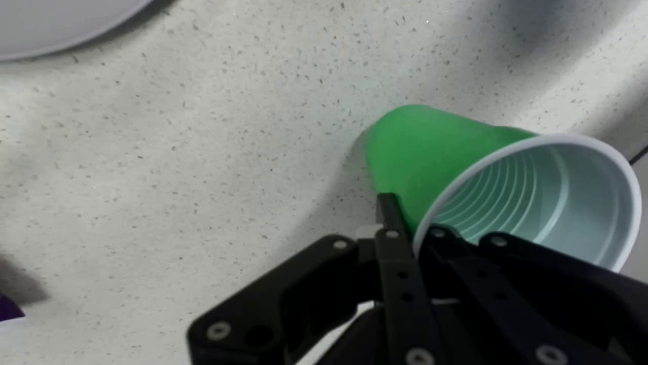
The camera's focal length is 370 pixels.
- the point at (197, 26) range from camera: 197mm
- the point at (36, 82) range from camera: 193mm
- the point at (427, 59) range from camera: 239mm
